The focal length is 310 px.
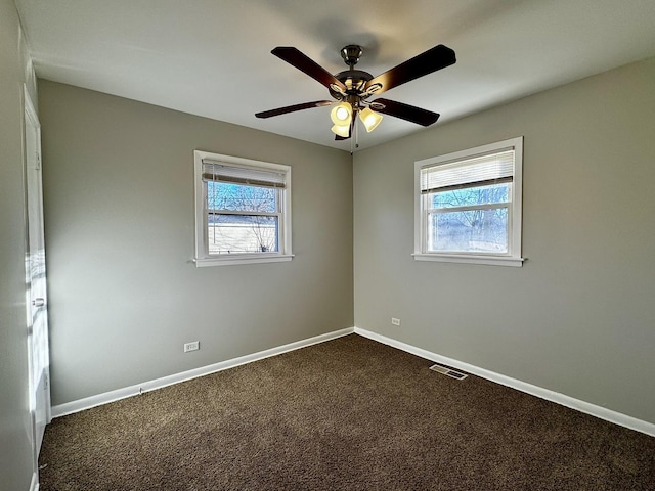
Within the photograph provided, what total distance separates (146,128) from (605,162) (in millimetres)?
3758

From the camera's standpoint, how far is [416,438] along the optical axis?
2154mm

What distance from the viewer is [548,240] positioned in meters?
2.63

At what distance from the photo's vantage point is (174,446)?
2.09 meters

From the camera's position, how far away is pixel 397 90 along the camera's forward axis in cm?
260

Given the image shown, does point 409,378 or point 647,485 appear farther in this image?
point 409,378

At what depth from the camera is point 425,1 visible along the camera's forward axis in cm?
163

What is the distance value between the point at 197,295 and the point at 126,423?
46.1 inches

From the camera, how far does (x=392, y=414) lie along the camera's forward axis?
96.0 inches

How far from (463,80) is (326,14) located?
126cm

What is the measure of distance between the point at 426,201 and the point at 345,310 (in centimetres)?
188

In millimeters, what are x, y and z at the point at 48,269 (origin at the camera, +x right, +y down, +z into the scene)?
(-2143, 185, 2393)

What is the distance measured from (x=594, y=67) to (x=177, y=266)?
3.76m

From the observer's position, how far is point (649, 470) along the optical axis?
185 cm

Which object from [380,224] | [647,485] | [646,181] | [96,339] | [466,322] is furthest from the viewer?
[380,224]

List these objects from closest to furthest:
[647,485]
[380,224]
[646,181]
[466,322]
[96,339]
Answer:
[647,485]
[646,181]
[96,339]
[466,322]
[380,224]

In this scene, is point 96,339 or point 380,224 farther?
point 380,224

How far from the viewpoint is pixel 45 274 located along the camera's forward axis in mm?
2367

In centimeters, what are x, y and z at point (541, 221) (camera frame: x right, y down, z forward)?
(183, -21, 266)

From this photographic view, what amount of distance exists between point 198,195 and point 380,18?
2.22 meters

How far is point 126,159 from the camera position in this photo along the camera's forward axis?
271cm

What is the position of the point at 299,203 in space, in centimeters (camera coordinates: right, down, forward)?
(-35, -53, 387)

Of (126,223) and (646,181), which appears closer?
(646,181)
